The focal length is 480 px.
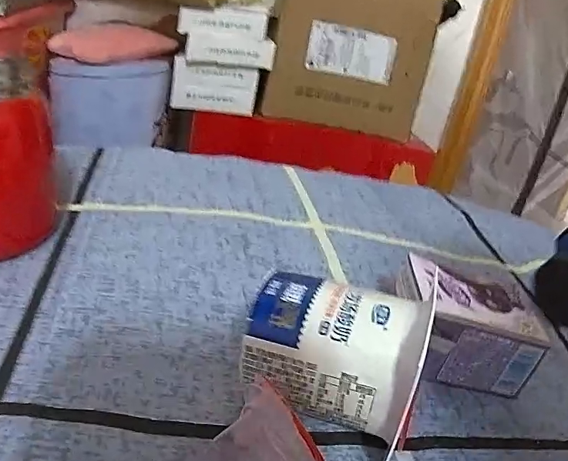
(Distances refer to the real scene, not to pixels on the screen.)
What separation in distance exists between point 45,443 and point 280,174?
0.286 meters

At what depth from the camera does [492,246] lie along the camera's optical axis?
14.45 inches

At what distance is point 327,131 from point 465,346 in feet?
1.822

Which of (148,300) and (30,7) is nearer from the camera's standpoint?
(148,300)

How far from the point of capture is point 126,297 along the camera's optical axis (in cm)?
20.8

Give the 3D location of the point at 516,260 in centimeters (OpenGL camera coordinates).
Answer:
(18.7, -1.5, -35.1)

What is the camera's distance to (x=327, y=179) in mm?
395

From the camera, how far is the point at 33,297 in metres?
0.196

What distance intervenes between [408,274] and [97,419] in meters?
0.152

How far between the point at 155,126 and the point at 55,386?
0.588 m

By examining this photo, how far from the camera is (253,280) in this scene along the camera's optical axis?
9.52 inches

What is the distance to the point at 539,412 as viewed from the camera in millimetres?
202

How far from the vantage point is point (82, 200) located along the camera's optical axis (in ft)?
0.934

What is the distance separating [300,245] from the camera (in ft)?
0.939

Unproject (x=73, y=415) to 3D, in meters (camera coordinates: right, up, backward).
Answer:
(-0.073, -0.062, -0.143)

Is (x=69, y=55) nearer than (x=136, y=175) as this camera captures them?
No

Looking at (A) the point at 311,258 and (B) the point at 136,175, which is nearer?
(A) the point at 311,258

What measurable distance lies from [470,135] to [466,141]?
0.018 meters

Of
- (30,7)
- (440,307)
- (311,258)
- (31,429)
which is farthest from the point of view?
(30,7)

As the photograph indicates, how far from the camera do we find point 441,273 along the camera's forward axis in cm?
22.3

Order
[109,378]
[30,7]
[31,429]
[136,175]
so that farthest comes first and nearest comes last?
[30,7] → [136,175] → [109,378] → [31,429]

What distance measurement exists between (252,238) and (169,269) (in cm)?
6.1

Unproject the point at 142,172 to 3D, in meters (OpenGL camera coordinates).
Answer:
(-0.100, 0.045, -0.334)
